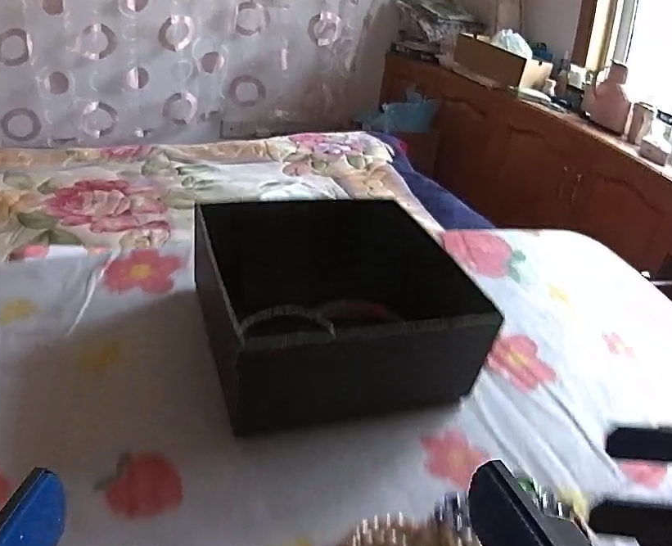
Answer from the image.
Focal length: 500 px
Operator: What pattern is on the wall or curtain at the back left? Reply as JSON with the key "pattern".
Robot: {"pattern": "rings"}
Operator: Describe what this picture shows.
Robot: An open dark box holding a few ring-shaped items sits on a cloth-covered surface in a room with a bed-like floral spread, wooden cabinets and a bright window, with parts of a gripper at the bottom edge.
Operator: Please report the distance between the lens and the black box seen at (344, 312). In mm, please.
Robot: Roughly 295 millimeters.
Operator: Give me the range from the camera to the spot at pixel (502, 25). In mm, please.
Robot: Roughly 1938 millimeters.
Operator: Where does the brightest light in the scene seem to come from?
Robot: It comes from the window at the upper right.
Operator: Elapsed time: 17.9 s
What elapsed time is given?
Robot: The elapsed time is 17.9 s.
